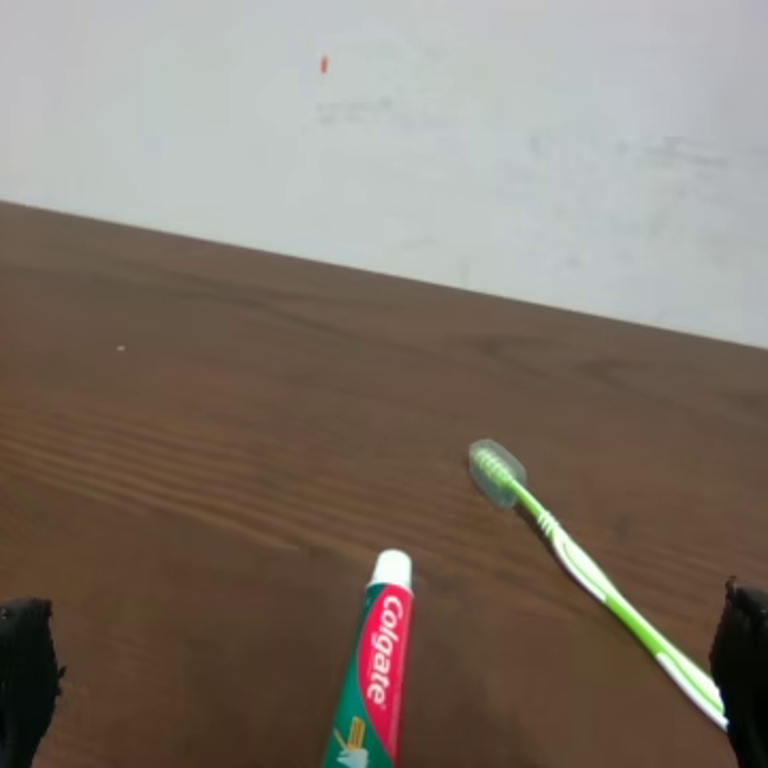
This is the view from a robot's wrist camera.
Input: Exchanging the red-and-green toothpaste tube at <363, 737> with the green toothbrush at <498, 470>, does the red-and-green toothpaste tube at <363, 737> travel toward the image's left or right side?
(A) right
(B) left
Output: A
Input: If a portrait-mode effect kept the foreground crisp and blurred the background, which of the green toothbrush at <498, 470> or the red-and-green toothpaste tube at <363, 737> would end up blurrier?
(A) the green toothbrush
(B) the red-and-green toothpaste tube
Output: A
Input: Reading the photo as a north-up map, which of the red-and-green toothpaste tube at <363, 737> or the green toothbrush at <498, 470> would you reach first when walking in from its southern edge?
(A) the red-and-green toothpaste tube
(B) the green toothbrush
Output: A
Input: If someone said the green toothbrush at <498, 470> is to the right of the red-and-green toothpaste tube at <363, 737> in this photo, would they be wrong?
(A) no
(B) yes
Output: A
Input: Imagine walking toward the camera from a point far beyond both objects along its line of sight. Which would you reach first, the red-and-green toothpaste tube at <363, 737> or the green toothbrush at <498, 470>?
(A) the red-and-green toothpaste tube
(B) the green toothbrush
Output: B
